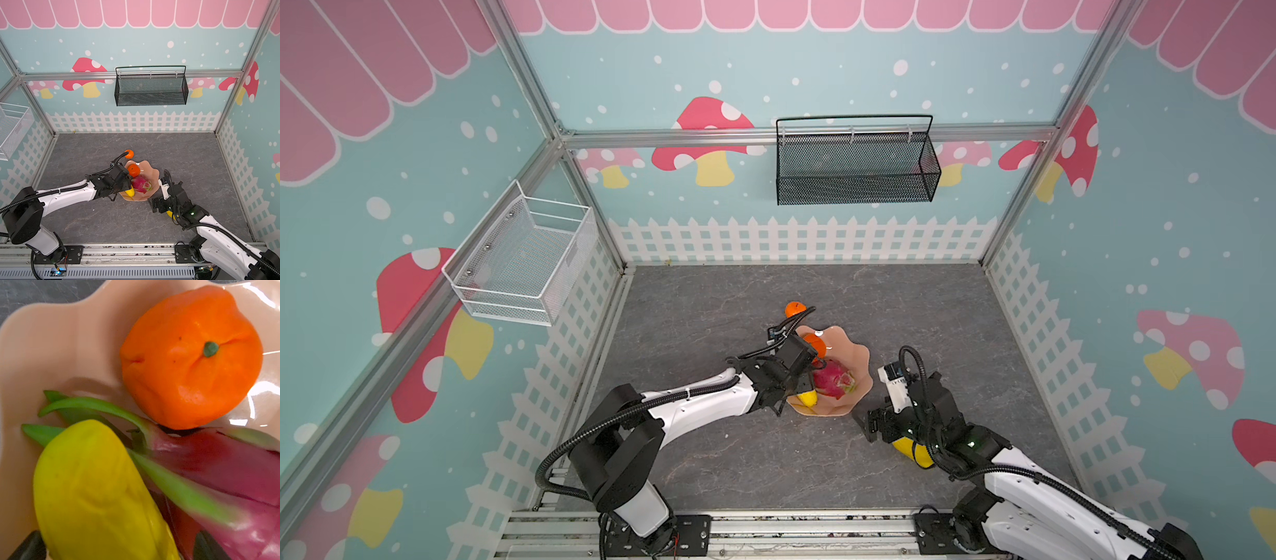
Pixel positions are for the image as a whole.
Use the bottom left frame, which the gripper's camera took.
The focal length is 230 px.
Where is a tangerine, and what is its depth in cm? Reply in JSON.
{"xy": [192, 357], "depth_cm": 10.5}
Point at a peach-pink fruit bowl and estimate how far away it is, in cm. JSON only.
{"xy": [55, 339], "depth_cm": 11.7}
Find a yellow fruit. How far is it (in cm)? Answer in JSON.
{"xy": [105, 517], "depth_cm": 8.2}
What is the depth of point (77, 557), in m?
0.082
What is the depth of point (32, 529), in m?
0.113
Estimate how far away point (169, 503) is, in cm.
12.3
